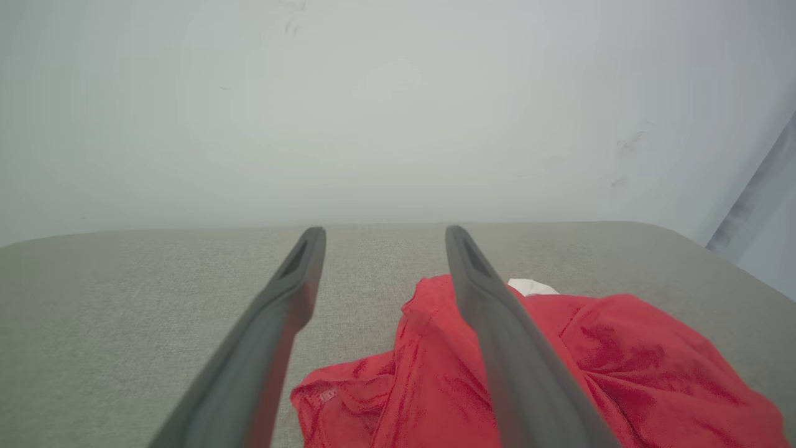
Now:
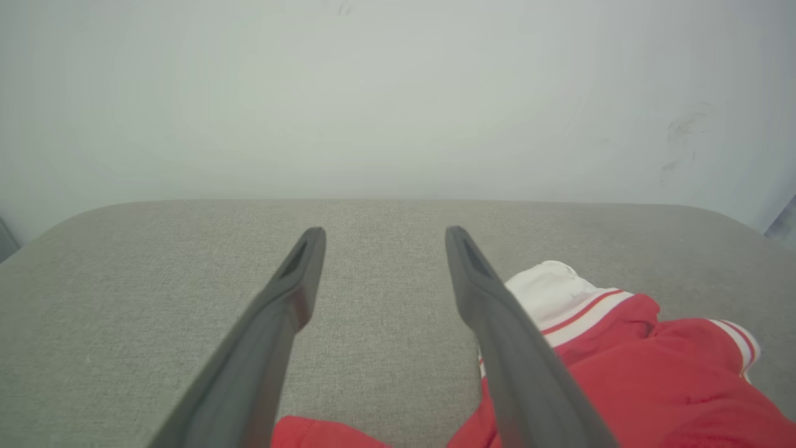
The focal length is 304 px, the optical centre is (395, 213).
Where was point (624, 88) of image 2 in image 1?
[570, 110]
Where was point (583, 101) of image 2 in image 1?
[532, 123]
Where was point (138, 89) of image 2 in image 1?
[63, 112]
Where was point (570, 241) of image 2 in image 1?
[522, 265]
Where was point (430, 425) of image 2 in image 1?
out of view
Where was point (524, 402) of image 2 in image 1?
on the gripper
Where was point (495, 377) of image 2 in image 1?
on the gripper
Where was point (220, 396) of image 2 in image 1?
on the gripper
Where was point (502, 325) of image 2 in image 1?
on the gripper
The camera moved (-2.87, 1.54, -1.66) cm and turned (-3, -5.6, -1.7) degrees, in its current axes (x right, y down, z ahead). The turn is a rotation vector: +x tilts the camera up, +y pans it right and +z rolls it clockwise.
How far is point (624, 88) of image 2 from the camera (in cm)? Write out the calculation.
Same point in image 1: (570, 110)
Lens distortion: small
Corrected for the turn = (570, 110) rotated by (3, 5.6, 1.7) degrees = (620, 91)
Parallax in x = 620 - 624 = -4 px, too small to triangulate
Depth ~ 57.2 cm
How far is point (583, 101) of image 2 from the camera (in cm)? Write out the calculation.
Same point in image 1: (532, 123)
Lens distortion: small
Corrected for the turn = (532, 123) rotated by (3, 5.6, 1.7) degrees = (575, 105)
Parallax in x = 575 - 583 = -8 px, too small to triangulate
Depth ~ 57.7 cm
